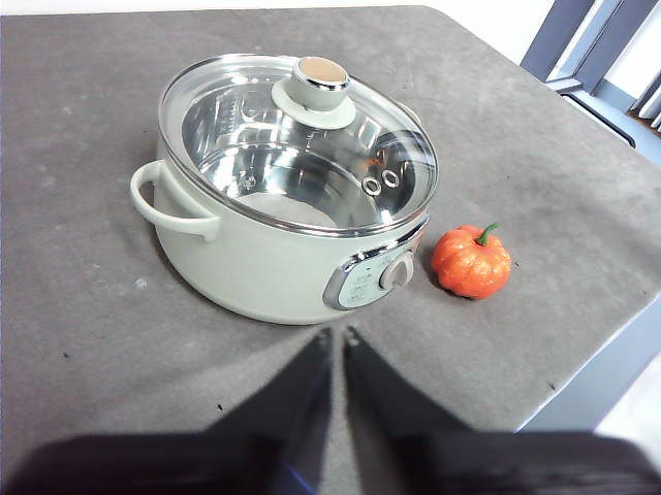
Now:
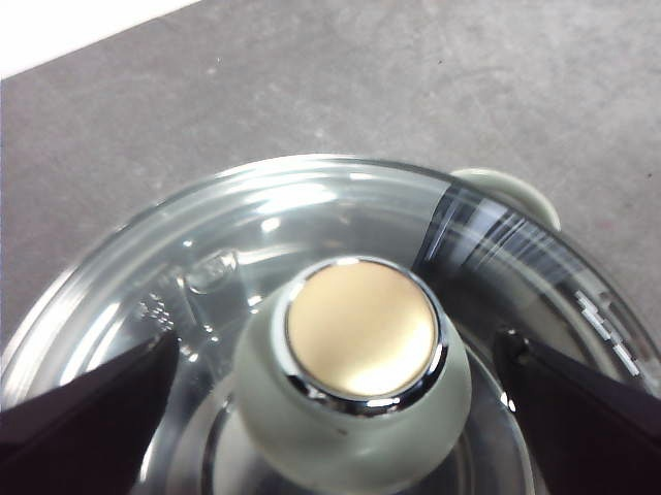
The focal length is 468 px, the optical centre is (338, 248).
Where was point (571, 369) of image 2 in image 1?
on the gripper
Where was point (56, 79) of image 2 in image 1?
[155, 22]
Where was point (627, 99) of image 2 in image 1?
[512, 139]
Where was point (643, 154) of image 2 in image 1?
[509, 166]
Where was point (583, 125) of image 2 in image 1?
[479, 143]
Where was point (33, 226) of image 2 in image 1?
[128, 91]
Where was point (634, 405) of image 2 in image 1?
on the gripper
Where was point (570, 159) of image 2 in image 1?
[464, 155]
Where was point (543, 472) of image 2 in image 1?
on the gripper
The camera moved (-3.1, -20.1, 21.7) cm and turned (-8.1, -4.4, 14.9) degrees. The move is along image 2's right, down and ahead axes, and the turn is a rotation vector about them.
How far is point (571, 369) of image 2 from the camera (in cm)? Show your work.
In image 1: it moves with the camera, so can't triangulate
Depth: about 10.3 cm
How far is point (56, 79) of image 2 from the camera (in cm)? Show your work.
In image 1: (155, 22)
Lens distortion: small
With the camera's turn undone = (155, 22) rotated by (8.1, 4.4, -14.9) degrees = (121, -2)
Disparity in y = -2 - 79 = -81 px
Pixels from centre = -2 - 248 = -250 px
Depth = (focal length * move down - pixels from centre * move ahead) / disparity = (468 * (-20.1) - (-250) * 21.7) / (-81) = (-9406.8 - (-5425)) / (-81) = -3981.8 / (-81) = 49.2 cm
